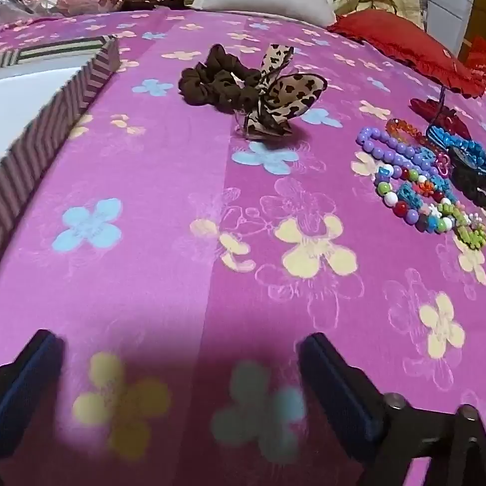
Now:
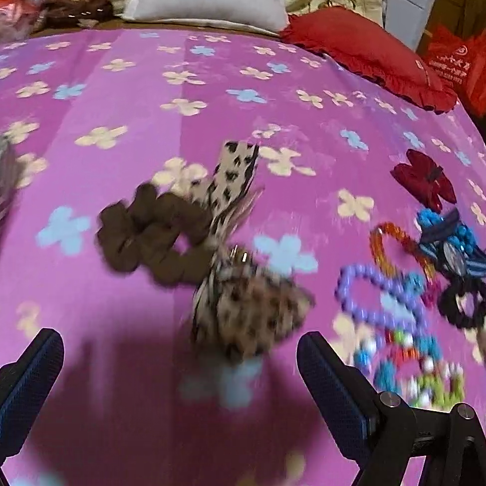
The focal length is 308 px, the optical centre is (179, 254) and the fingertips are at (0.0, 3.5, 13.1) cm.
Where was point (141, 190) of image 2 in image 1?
[214, 48]
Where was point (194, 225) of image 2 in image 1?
[249, 76]
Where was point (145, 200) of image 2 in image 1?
[216, 55]
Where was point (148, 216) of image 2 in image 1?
[218, 66]
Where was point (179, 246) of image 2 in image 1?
[239, 83]
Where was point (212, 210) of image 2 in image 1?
[261, 73]
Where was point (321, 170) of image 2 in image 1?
[347, 90]
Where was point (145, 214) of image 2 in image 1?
[216, 64]
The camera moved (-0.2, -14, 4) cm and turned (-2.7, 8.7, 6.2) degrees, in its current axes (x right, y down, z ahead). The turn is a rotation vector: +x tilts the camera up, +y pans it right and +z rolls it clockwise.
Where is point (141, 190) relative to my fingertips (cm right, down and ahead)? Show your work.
Match in image 1: (214, 48)
Lens distortion: too large to triangulate
Depth by eye ≈ 16.2 cm
Right of the camera = (x − centre x) × depth / focal length = (141 − 179) × 16.2 / 308 = -2.0 cm
Down from the camera = (y − centre y) × depth / focal length = (190 − 254) × 16.2 / 308 = -3.4 cm
From the fingertips = (right, down, depth) − fingertips = (-2.0, -3.4, 16.2) − (0.0, 3.5, 13.1) = (-2.0, -6.9, 3.1) cm
Would the fingertips close on that exact spot? no
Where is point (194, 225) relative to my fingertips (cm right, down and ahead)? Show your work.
Match in image 1: (249, 76)
Lens distortion: too large to triangulate
Depth by eye ≈ 16.8 cm
Right of the camera = (x − centre x) × depth / focal length = (194 − 179) × 16.8 / 308 = 0.8 cm
Down from the camera = (y − centre y) × depth / focal length = (225 − 254) × 16.8 / 308 = -1.6 cm
From the fingertips = (right, down, depth) − fingertips = (0.8, -1.6, 16.8) − (0.0, 3.5, 13.1) = (0.8, -5.1, 3.7) cm
Would the fingertips close on that exact spot? no
